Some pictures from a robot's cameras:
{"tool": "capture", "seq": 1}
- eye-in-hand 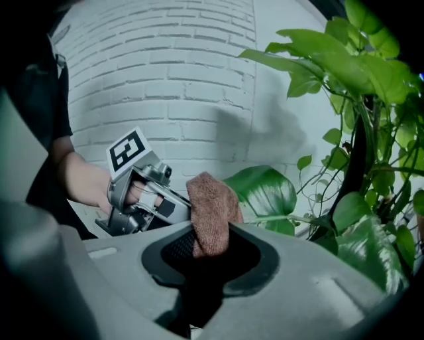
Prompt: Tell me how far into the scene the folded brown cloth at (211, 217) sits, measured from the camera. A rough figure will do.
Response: Around 3 inches.

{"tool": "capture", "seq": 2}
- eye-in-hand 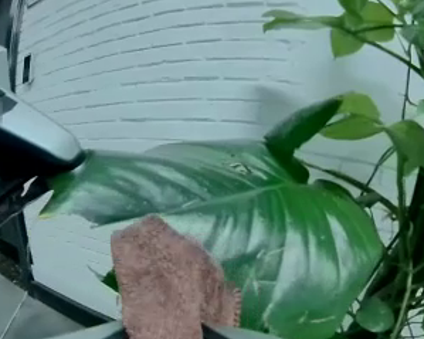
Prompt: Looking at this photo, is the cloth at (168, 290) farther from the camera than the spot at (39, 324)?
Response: Nope

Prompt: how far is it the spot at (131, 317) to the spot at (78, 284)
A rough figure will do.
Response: ~45 inches

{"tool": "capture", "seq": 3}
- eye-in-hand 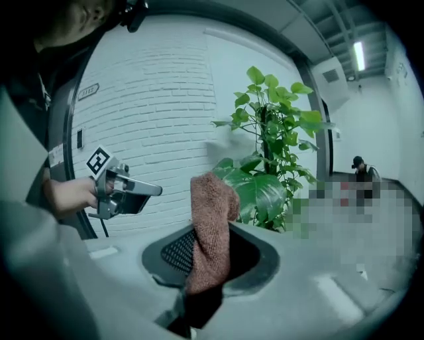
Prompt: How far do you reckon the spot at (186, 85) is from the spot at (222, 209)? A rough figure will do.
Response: My estimate is 38 inches.

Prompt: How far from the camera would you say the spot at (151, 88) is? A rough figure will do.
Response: 23 inches from the camera.

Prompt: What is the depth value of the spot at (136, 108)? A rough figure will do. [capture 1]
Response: 9 inches.

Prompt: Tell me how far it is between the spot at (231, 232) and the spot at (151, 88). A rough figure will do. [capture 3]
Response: Close to 39 inches.

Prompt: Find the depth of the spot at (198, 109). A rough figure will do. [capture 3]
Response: Estimated at 29 inches.

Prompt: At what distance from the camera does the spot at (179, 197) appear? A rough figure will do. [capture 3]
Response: About 30 inches.

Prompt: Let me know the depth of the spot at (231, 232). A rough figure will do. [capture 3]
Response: Maybe 3 inches.

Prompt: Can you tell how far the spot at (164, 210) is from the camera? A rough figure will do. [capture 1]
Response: About 4 inches from the camera.

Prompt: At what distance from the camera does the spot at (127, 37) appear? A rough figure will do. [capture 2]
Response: The camera is 28 inches from the spot at (127, 37).

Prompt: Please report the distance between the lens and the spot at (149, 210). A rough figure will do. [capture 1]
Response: Its depth is about 4 inches.

